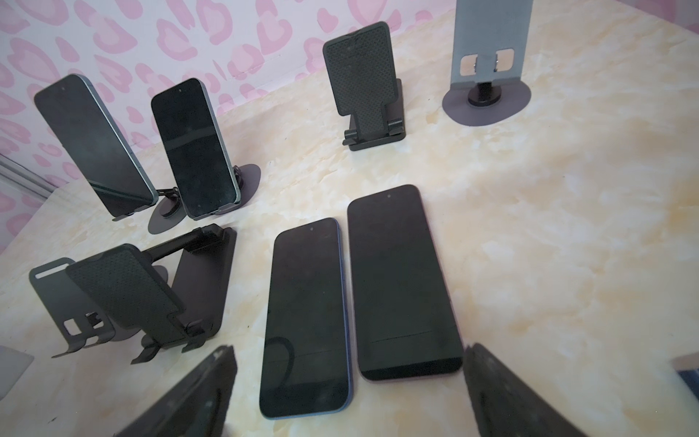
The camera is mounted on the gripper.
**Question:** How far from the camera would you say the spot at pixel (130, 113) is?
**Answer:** 53.2 centimeters

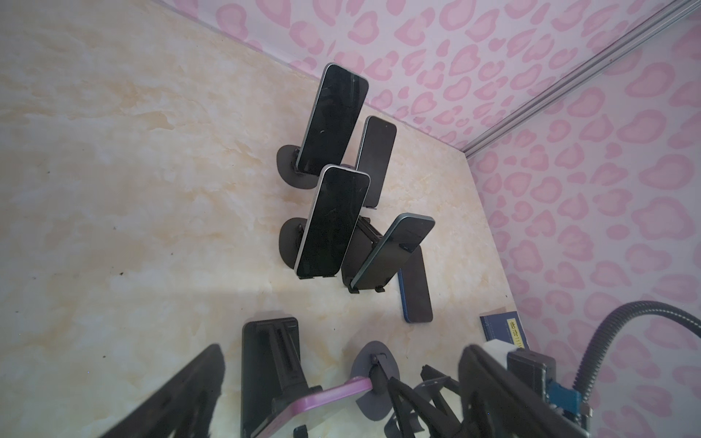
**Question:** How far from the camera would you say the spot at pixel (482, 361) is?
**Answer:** 8.2 centimeters

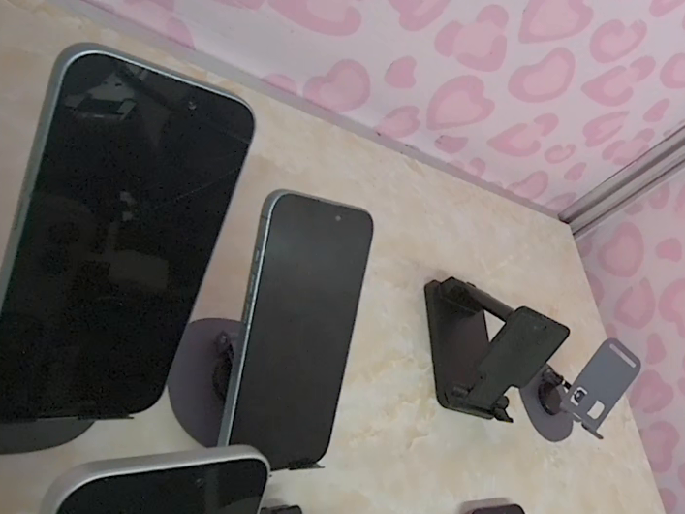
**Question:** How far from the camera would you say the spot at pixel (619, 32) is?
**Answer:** 61.9 centimeters

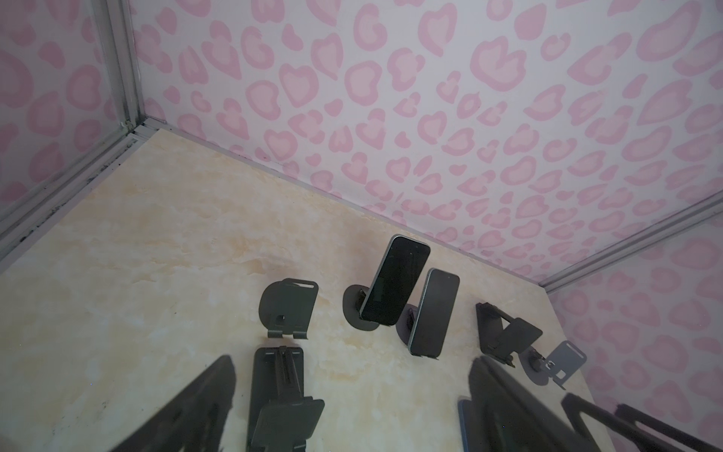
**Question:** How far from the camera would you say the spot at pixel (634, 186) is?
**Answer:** 56.4 centimeters

